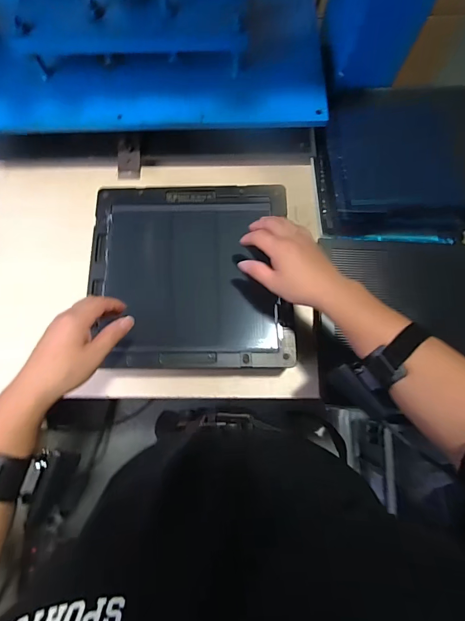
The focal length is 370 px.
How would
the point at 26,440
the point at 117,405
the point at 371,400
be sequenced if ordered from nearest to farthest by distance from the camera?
the point at 26,440 → the point at 371,400 → the point at 117,405

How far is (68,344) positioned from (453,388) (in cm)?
36.5

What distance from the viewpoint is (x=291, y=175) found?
0.62 metres

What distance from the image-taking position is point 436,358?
14.67 inches

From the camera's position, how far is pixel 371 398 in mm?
411

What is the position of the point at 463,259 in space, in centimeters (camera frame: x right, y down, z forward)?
(35.4, -8.4, 57.9)

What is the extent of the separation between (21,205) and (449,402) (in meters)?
0.68

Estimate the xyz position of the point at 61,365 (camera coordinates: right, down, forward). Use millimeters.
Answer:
(-166, 50, 362)

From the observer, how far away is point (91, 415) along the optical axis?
3.928 feet

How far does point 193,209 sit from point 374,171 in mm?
278

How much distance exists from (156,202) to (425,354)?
408 mm

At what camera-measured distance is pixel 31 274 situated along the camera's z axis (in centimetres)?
63.6

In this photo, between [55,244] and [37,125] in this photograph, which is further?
[55,244]

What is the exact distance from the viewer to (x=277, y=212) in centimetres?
54.7

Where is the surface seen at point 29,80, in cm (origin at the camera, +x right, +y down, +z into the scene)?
(-32.4, -36.8, 53.6)

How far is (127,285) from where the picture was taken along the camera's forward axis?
52.4 centimetres

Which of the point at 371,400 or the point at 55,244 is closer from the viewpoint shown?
the point at 371,400

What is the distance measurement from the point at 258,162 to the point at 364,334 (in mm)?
392

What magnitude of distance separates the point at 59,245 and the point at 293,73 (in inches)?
19.27

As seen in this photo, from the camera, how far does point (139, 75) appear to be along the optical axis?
0.56 m

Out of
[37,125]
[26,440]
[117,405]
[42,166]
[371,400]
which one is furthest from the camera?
[117,405]

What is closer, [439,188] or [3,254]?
[439,188]

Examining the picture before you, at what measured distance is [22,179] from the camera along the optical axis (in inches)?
24.09
